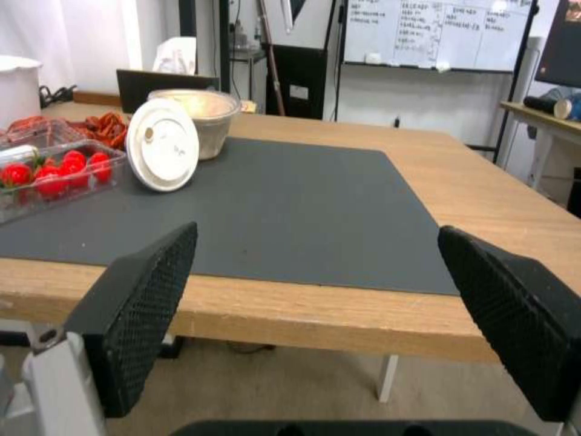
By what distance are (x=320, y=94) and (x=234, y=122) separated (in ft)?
7.024

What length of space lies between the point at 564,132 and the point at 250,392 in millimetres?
1325

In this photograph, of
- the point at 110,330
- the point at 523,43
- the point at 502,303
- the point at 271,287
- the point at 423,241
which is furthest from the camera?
the point at 523,43

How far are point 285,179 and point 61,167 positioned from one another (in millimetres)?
291

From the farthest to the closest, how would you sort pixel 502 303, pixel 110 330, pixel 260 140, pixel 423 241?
pixel 260 140 → pixel 423 241 → pixel 502 303 → pixel 110 330

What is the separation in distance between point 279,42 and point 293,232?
99.13 inches

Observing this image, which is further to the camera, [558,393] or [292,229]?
[292,229]

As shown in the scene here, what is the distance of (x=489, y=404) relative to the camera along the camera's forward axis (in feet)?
3.500

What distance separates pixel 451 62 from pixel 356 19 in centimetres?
84.0

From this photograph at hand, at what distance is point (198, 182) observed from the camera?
423 mm

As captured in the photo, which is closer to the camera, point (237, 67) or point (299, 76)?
point (237, 67)

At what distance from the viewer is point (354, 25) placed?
2.302 metres

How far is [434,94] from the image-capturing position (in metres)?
2.762

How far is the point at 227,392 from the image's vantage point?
103.6cm

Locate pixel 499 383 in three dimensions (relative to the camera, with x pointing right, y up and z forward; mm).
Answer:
(827, -484, 1142)

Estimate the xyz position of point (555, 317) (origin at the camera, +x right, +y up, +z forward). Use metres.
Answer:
(0.064, -0.017, 0.069)

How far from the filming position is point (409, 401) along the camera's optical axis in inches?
41.54

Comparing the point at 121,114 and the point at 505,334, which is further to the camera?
the point at 121,114

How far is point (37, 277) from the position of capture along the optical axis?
9.91 inches

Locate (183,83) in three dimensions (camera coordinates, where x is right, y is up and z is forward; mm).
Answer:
(-254, 242, 696)

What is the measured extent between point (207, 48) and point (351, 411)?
128.6 centimetres

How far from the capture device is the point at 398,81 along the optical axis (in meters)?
2.726

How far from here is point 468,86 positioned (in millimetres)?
2731
